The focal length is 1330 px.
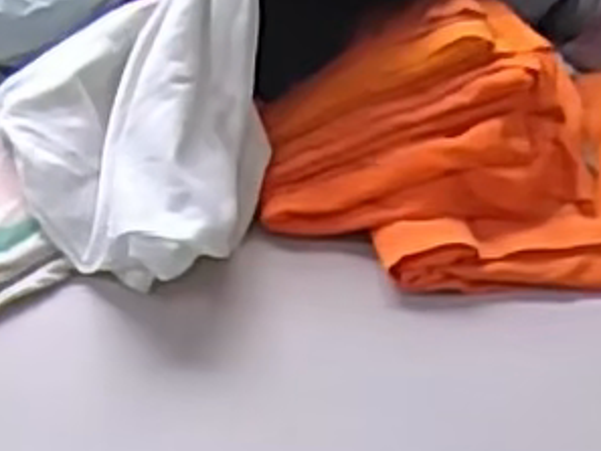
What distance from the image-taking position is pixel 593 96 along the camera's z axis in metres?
0.99

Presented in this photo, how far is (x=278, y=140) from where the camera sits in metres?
0.90

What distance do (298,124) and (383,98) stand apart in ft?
0.20

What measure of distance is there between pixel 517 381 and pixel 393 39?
247 mm

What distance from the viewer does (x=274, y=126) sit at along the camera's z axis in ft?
2.96

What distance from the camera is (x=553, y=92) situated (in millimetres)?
948

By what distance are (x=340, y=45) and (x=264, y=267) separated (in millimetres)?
169

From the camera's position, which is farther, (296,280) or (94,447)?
(296,280)

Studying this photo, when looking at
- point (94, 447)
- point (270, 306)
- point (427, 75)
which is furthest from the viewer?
point (427, 75)

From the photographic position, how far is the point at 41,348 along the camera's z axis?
2.579 feet

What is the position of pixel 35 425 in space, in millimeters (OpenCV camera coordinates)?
(-150, 113, 745)

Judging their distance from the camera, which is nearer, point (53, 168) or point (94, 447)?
point (94, 447)

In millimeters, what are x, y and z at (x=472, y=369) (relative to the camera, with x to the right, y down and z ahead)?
(104, 87, 821)

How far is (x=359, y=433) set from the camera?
77.2 centimetres

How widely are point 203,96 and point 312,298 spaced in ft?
0.51

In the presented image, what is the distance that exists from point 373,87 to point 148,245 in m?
0.21

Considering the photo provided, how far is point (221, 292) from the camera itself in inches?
32.79

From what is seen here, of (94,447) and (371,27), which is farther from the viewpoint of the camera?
(371,27)

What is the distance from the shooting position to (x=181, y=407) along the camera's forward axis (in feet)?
2.52

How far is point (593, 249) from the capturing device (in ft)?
2.92

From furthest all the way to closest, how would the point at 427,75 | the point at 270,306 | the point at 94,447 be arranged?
the point at 427,75, the point at 270,306, the point at 94,447

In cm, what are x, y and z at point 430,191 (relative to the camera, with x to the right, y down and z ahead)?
(8.5, -2.3, 88.7)

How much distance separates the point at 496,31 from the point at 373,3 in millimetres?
91
